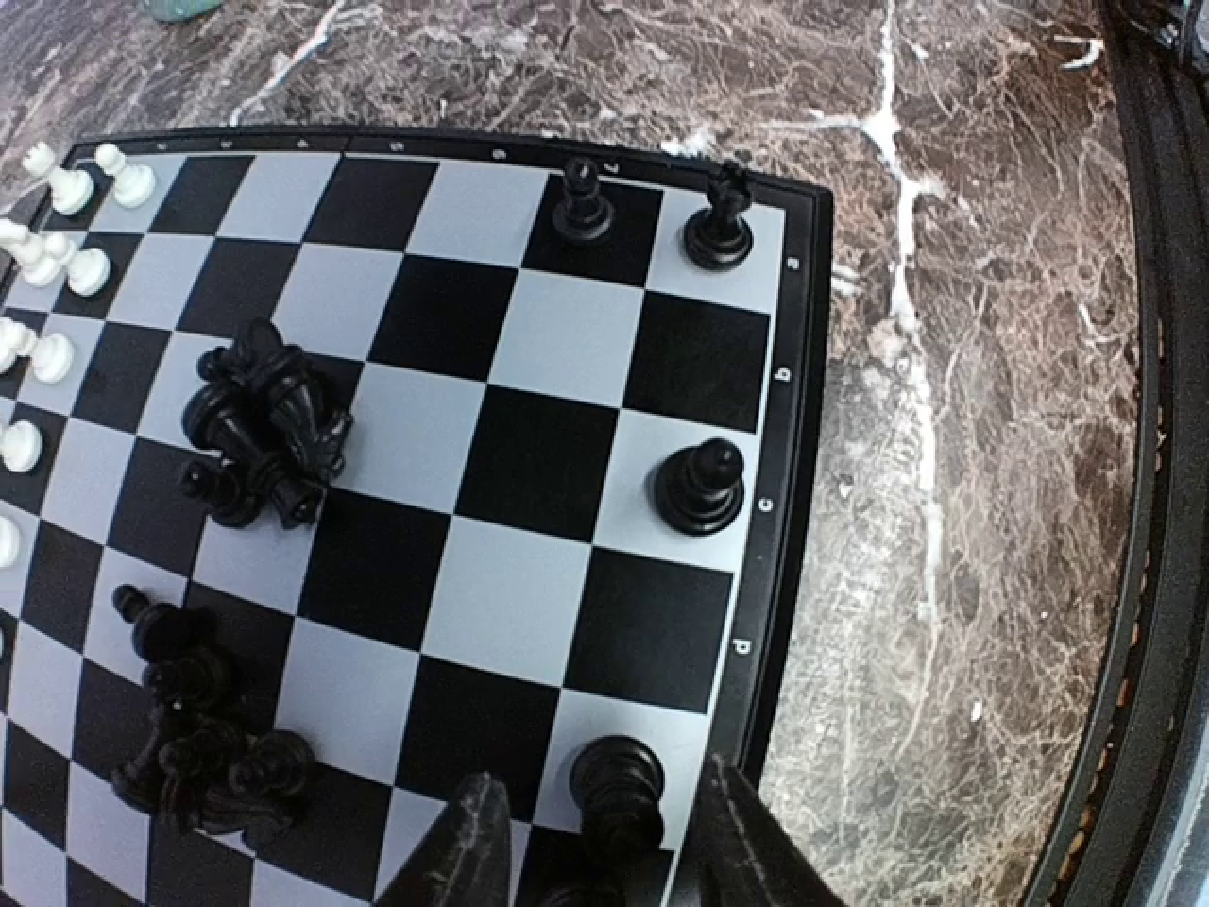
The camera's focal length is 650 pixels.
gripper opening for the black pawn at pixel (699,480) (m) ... 0.019
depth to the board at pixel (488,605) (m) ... 0.136
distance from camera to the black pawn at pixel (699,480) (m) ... 0.131
